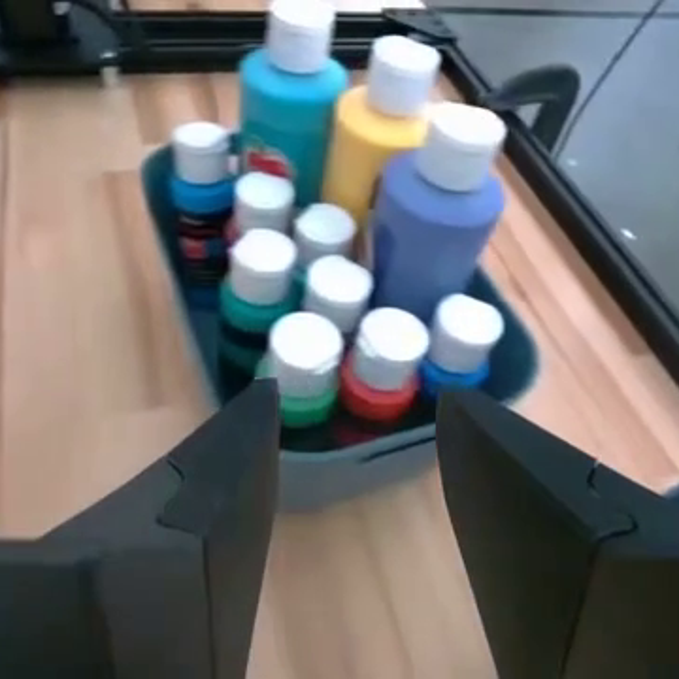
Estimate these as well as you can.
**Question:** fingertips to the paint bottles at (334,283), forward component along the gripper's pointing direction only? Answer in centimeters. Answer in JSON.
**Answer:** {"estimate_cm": 14.6}

